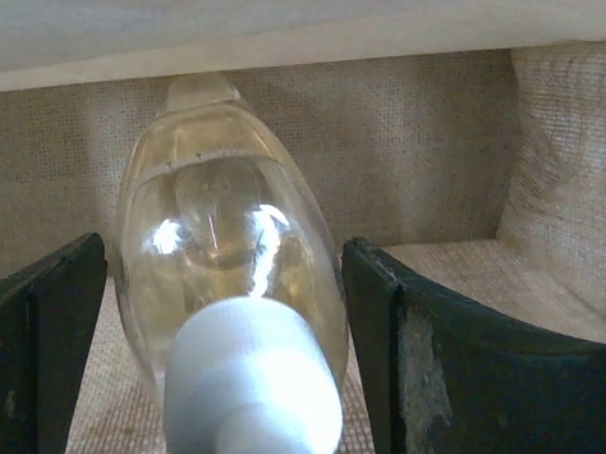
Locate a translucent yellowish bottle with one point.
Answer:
column 220, row 237
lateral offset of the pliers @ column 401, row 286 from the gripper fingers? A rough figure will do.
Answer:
I can't spot any pliers.
